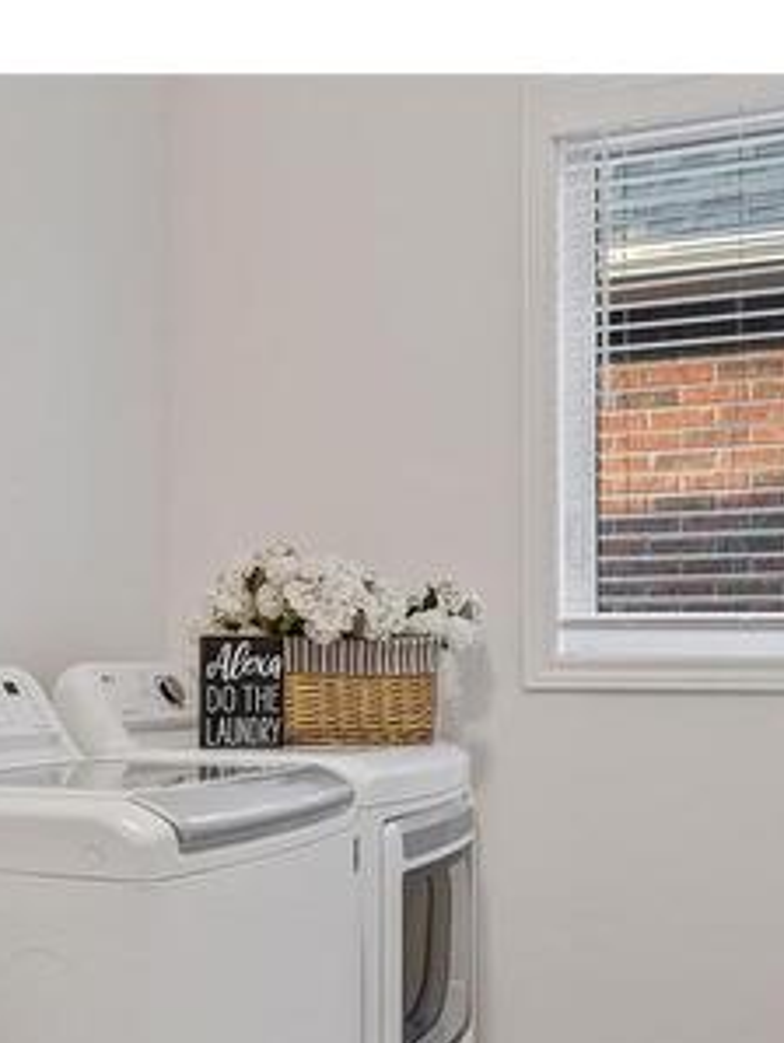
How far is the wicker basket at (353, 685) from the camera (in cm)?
226.6
